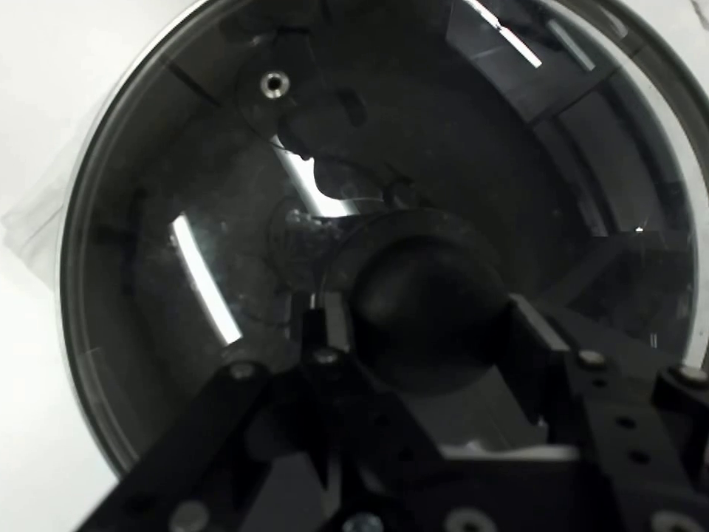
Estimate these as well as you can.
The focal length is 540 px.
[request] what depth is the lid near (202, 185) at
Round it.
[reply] 21 cm.
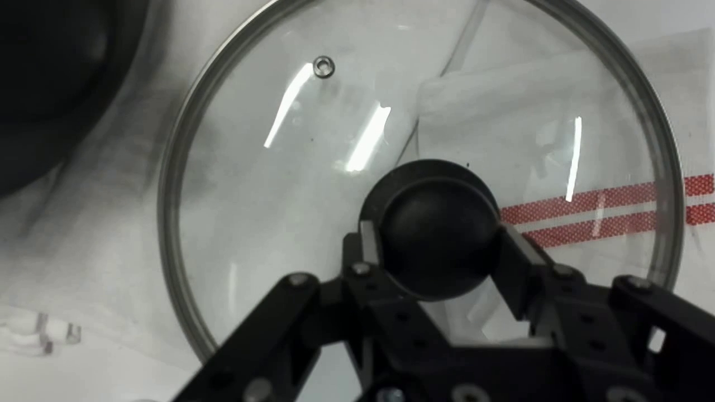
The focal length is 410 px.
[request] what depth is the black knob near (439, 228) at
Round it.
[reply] 15 cm.
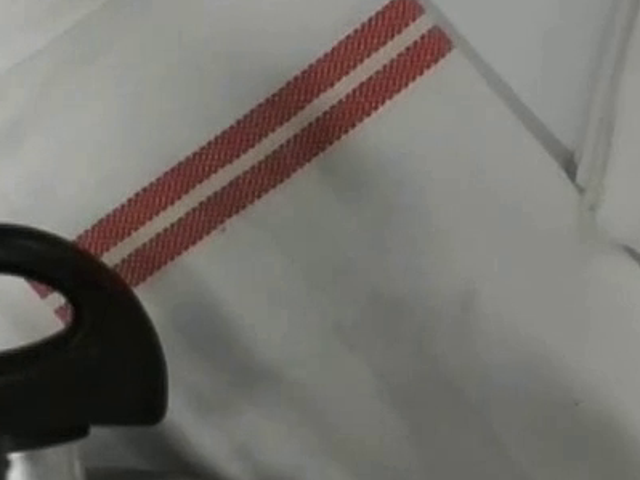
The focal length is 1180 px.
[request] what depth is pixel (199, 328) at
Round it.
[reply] 38 cm.
